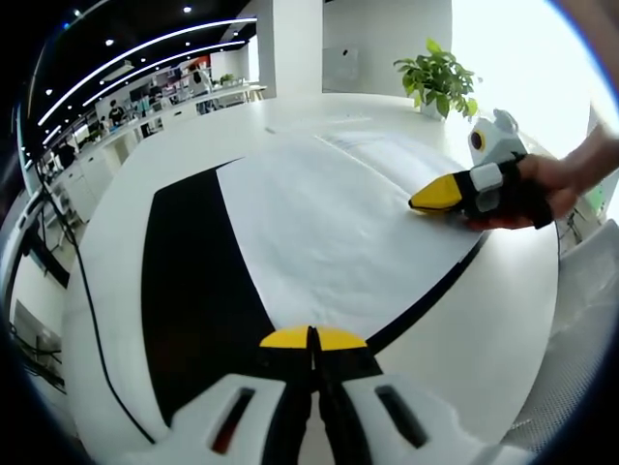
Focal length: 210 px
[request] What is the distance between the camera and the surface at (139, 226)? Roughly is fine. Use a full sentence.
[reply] The camera is separated from the surface at (139, 226) by 20 cm.
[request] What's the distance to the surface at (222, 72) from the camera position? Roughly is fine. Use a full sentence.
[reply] The depth at the surface at (222, 72) is 437 cm.
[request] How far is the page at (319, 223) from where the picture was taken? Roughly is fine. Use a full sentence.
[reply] The camera sees the page at (319, 223) at a depth of 19 cm.
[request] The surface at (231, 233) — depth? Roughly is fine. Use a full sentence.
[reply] From the viewpoint of this photo, the surface at (231, 233) is 18 cm away.
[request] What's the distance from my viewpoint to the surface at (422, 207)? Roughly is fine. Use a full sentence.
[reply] The estimated depth of the surface at (422, 207) from the camera is 17 cm.
